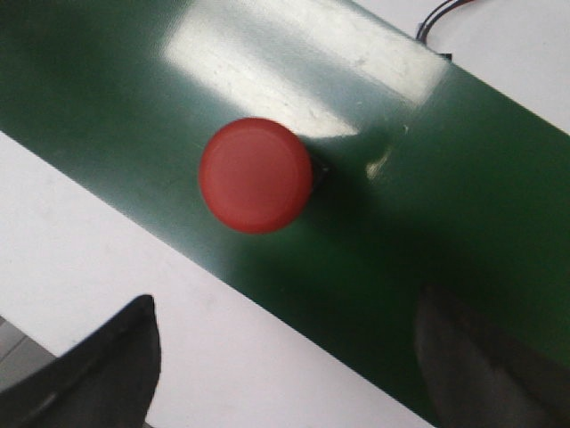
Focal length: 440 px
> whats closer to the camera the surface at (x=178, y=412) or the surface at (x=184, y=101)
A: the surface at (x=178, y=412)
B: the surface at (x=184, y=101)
B
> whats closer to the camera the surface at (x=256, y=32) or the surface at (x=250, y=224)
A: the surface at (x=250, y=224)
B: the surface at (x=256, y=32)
A
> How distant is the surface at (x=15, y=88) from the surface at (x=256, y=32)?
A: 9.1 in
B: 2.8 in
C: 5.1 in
C
